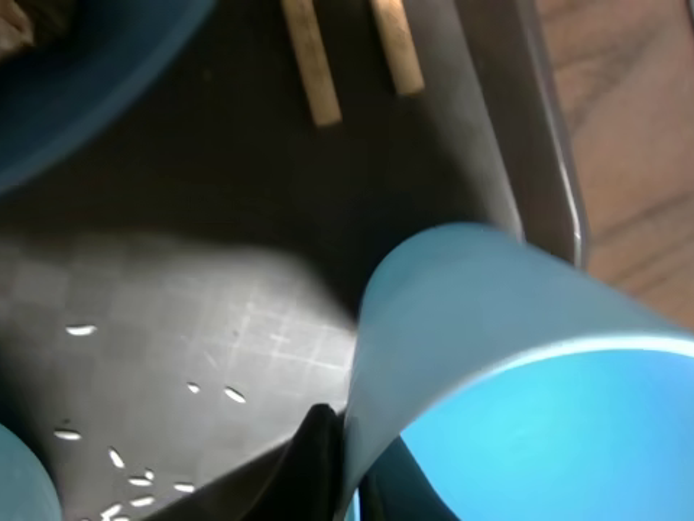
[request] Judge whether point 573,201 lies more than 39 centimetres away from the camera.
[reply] no
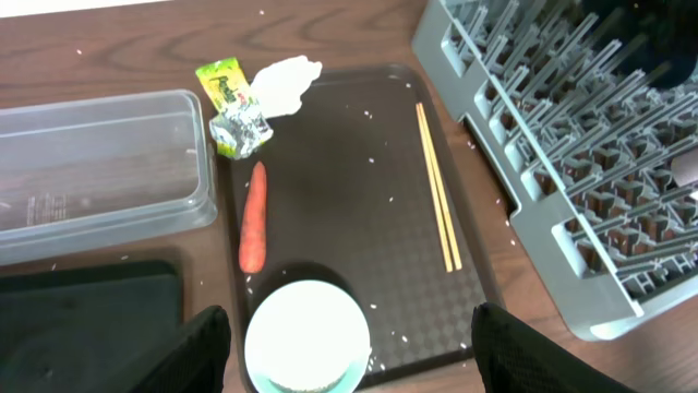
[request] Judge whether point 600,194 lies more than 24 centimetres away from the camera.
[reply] yes
